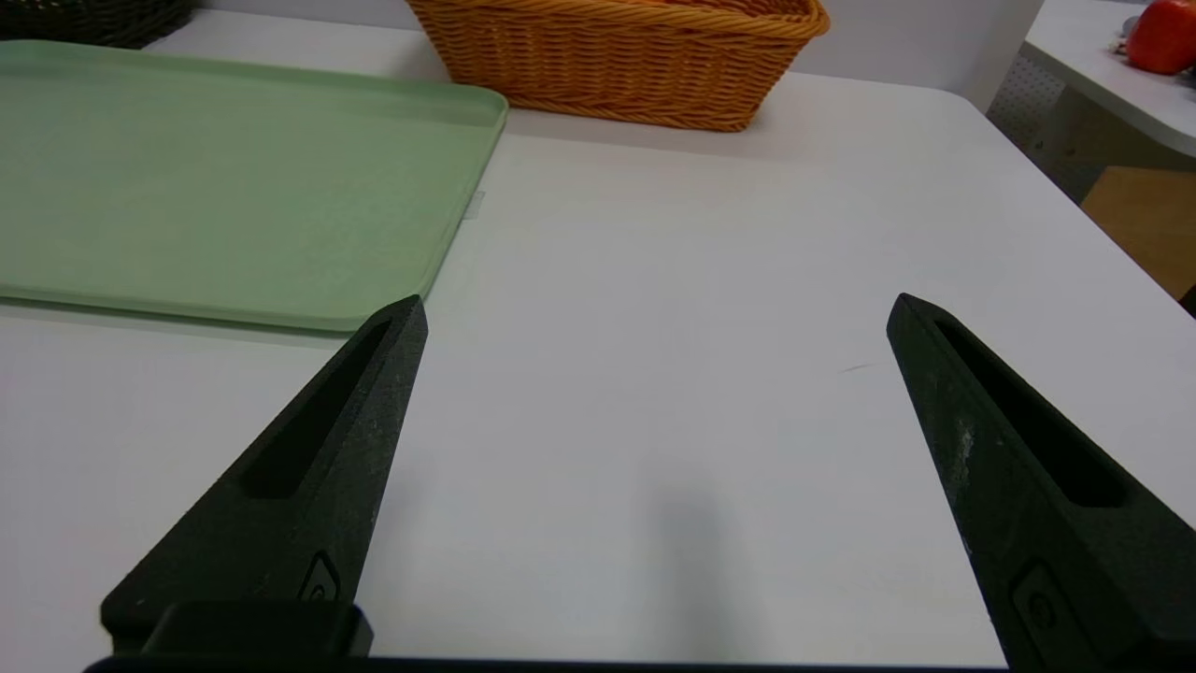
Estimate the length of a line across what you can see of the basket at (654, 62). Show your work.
Physical size ≈ 23.9 cm
Edge pixels: (447, 65), (788, 65)
Size in the image = 788 - 447 = 341 px
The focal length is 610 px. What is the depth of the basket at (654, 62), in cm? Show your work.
Distance from the camera = focal length * physical size / size in the image = 610 * 23.9 / 341 = 42.8 cm
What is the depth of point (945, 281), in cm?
33.2
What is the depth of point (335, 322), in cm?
25.9
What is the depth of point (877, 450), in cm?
23.9
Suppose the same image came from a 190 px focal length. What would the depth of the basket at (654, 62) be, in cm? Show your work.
Distance from the camera = focal length * physical size / size in the image = 190 * 23.9 / 341 = 13.3 cm
